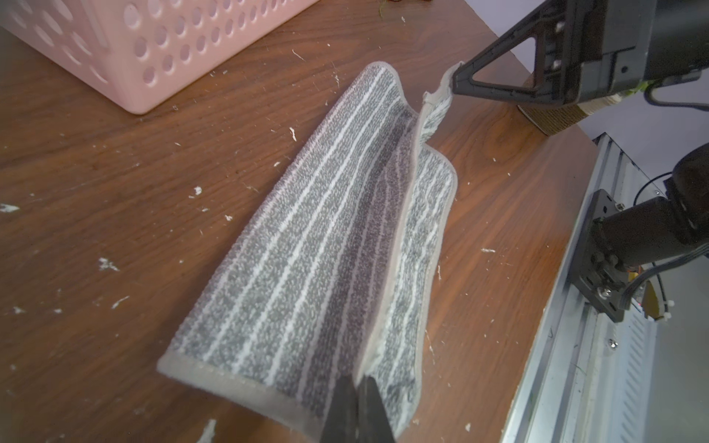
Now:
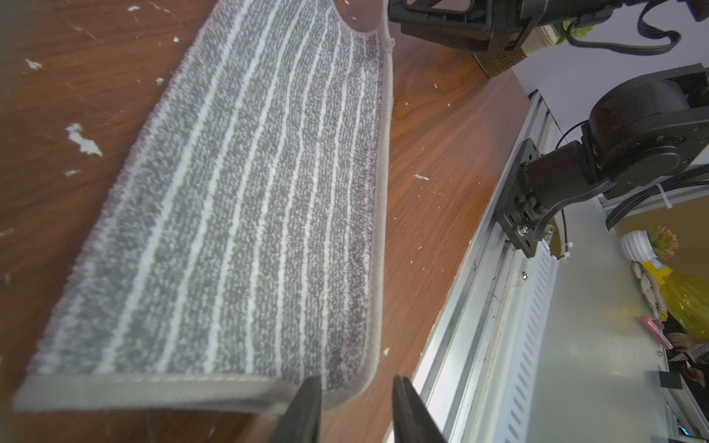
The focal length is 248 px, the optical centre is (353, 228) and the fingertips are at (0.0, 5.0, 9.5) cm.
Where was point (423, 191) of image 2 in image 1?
[491, 263]
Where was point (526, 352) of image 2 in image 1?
[624, 433]
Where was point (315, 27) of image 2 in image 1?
[384, 125]
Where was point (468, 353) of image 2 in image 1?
[553, 432]
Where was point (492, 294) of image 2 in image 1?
[574, 365]
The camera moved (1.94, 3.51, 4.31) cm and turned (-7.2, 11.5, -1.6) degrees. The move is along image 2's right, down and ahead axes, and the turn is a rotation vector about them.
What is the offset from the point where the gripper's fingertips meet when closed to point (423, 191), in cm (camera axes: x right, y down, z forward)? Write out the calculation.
Same point in image 1: (491, 263)
Lens distortion: small, but non-square pixels can throw off triangulation
Estimated depth ≈ 23.1 cm
Right of the camera = (x - centre x) · depth / focal length = (423 - 353) · 23.1 / 248 = 6.5 cm
Down from the camera = (y - centre y) · depth / focal length = (191 - 228) · 23.1 / 248 = -3.4 cm
From the fingertips = (right, down, depth) - fingertips = (6.5, -3.4, 23.1) - (0.0, 5.0, 9.5) = (6.5, -8.4, 13.6) cm
Between the fingers? no
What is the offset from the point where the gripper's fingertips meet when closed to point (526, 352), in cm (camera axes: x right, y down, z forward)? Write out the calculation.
Same point in image 1: (624, 433)
Lens distortion: small, but non-square pixels can throw off triangulation
Estimated depth ≈ 25.3 cm
Right of the camera ≈ 17.6 cm
Down from the camera ≈ 11.8 cm
From the fingertips = (right, down, depth) - fingertips = (17.6, 11.8, 25.3) - (0.0, 5.0, 9.5) = (17.6, 6.8, 15.8) cm
Between the fingers? no
